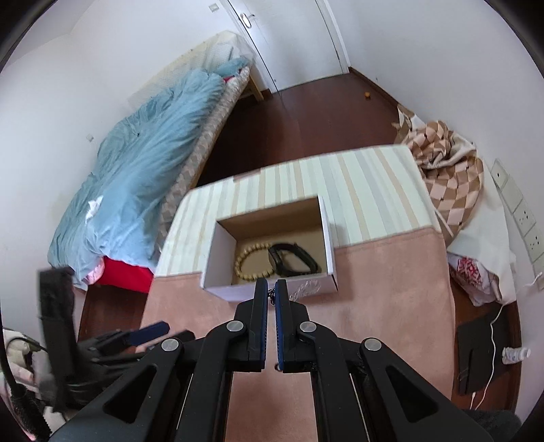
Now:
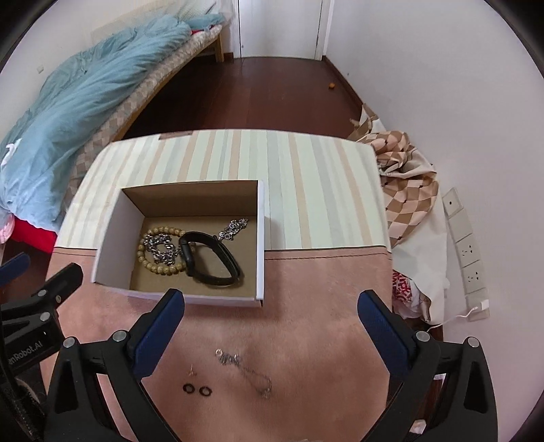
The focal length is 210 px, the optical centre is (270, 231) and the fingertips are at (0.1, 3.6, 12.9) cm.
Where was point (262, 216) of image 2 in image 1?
[326, 222]
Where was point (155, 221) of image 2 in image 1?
[245, 242]
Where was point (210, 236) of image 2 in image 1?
[291, 244]
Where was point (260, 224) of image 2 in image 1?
[325, 228]
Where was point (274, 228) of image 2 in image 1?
[339, 230]
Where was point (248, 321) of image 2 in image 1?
[328, 304]
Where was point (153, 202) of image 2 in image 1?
[242, 228]
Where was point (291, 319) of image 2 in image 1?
[362, 298]
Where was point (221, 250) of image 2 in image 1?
[301, 252]
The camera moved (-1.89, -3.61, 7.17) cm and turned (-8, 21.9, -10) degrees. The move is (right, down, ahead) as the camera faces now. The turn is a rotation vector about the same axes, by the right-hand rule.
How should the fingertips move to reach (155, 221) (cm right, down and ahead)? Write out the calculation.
Same point in image 1: (245, 242)
Lens distortion: too large to triangulate
Depth by eye ≈ 26.3 cm
Right of the camera ≈ -16.1 cm
Down from the camera ≈ -1.3 cm
Offset = (right, down, depth) - fingertips = (-16.1, -1.3, 26.3) - (0.1, 3.6, 12.9) = (-16.2, -4.9, 13.4) cm
Would the fingertips close on that exact spot? no
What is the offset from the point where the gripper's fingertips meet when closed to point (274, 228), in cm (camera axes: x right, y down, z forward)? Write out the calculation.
Same point in image 1: (339, 230)
Lens distortion: small
Corrected for the turn = (339, 230) rotated by (8, -21.9, 10) degrees = (259, 206)
Disparity in y = 206 - 228 = -22 px
Pixels from centre = 206 - 231 = -25 px
Depth = (focal length · move down - pixels from centre · move ahead) / disparity = (210 · (-3.61) - (-25) · 7.17) / (-22) = (-758.1 - (-179.25)) / (-22) = -578.85 / (-22) = 26.3 cm
Right of the camera = (x - centre x) · depth / focal length = (274 - 270) · 26.3 / 210 = 0.5 cm
Down from the camera = (y - centre y) · depth / focal length = (228 - 231) · 26.3 / 210 = -0.4 cm
Offset = (right, down, depth) - fingertips = (0.5, -0.4, 26.3) - (0.1, 3.6, 12.9) = (0.4, -4.0, 13.4) cm
Would the fingertips close on that exact spot? no
